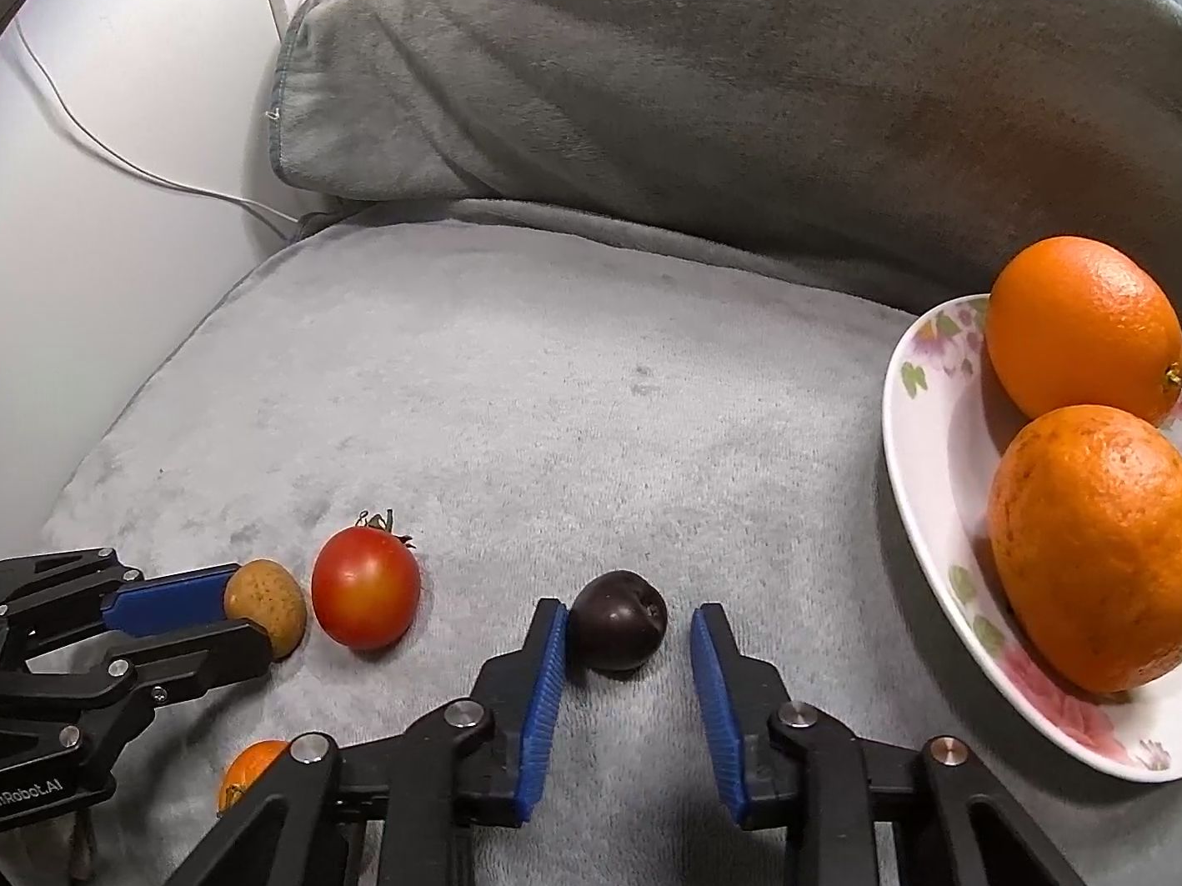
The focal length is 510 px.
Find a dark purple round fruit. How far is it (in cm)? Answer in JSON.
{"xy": [617, 617], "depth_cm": 11.2}
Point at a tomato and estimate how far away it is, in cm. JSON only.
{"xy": [367, 576], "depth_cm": 11.8}
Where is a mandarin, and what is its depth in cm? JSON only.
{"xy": [1047, 327], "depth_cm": 10.0}
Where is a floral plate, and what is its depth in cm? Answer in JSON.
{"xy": [950, 421], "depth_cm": 13.3}
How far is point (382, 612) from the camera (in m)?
0.12
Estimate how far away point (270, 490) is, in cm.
17.0
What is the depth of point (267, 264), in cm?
30.2
